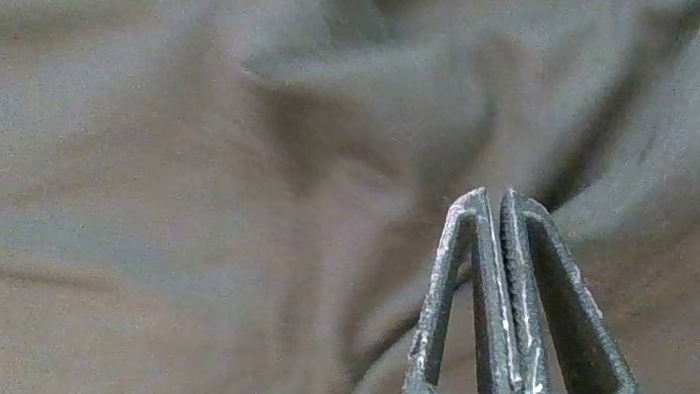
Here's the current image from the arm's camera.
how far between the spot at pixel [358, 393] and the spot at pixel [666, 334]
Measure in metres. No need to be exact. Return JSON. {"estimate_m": 0.07}
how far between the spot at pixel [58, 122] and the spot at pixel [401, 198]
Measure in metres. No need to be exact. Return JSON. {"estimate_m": 0.10}
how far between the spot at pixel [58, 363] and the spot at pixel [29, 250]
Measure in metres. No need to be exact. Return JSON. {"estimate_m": 0.03}
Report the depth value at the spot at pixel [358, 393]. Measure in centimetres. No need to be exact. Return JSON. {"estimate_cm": 15}
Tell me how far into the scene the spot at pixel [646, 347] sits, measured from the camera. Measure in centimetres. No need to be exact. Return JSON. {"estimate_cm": 13}
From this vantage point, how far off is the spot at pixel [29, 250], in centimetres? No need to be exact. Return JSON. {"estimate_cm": 18}
